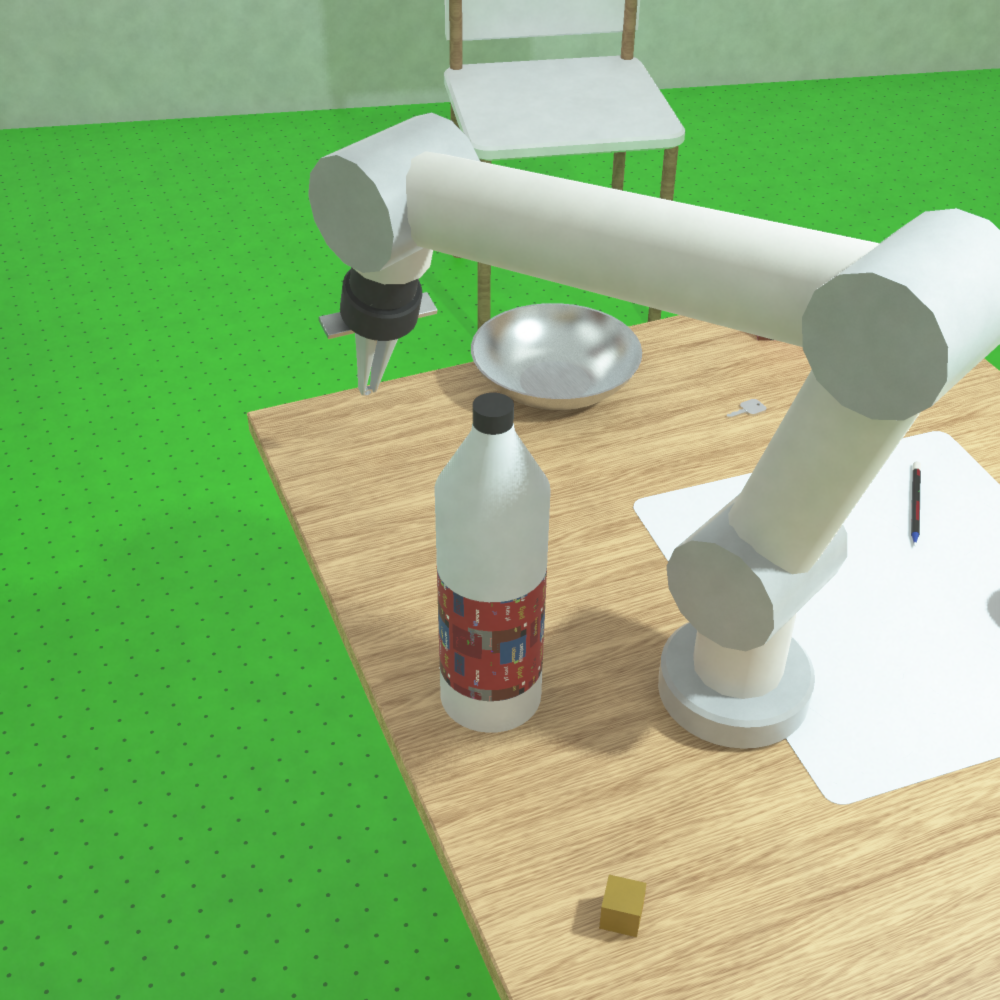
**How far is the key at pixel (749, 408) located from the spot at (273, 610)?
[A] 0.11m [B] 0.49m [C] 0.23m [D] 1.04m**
D

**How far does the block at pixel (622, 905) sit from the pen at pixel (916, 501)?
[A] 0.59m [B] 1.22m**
A

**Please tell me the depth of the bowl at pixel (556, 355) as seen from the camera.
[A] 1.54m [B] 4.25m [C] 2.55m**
A

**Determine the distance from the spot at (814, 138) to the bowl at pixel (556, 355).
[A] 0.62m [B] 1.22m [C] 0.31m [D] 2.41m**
D

